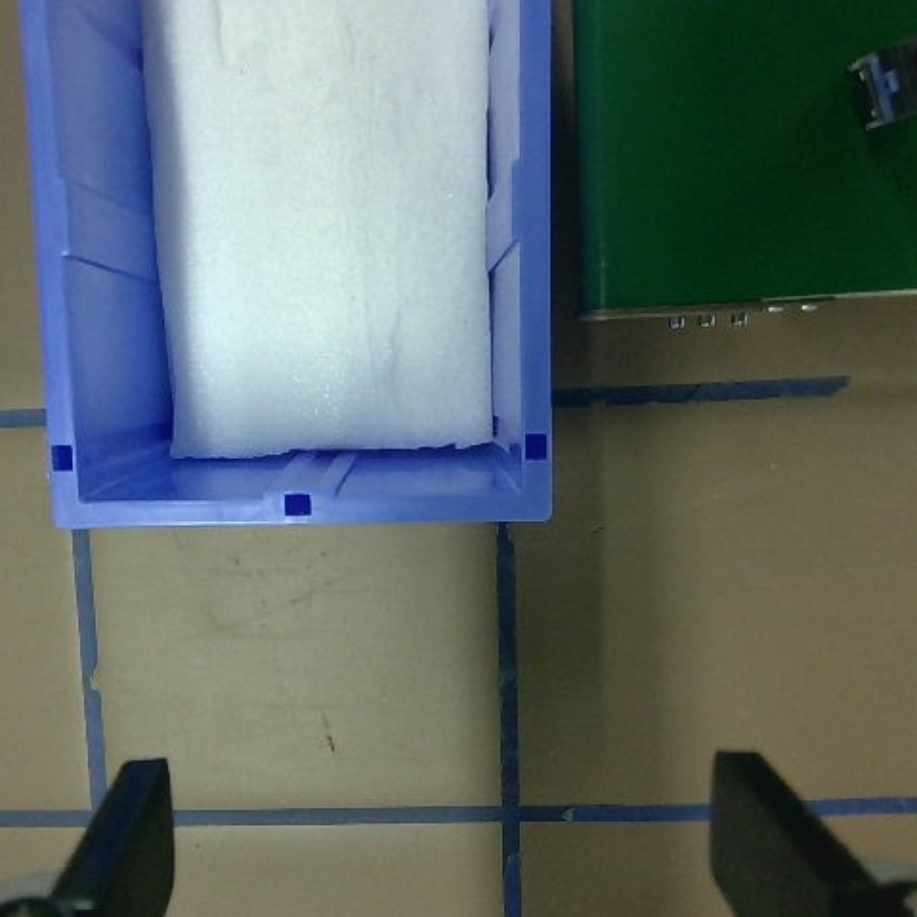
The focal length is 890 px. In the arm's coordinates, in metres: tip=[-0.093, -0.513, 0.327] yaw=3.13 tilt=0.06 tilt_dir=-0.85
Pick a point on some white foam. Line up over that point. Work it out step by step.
White foam: at (319, 132)
Spot straight below the gripper: (418, 524)
Gap right in the image ≈ -0.046 m
Gap up in the image ≈ 0.201 m
Image right, in the arm's axes = (cos(yaw), sin(yaw)) = (cos(3.13), sin(3.13)) = (-1.000, 0.012)
Image up, in the arm's axes = (-sin(yaw), cos(yaw)) = (-0.012, -1.000)
Move = gap right × image right + gap up × image up = -0.046 × (-1.000, 0.012) + 0.201 × (-0.012, -1.000) = (0.044, -0.202) m
Goal = tip + move = (-0.093, -0.513) + (0.044, -0.202) = (-0.049, -0.715) m
Distance to move = √(0.044² + (-0.202)²) = 0.207 m
Already lined up (within 0.02 m)? 0.207 ≥ 0.02, so no
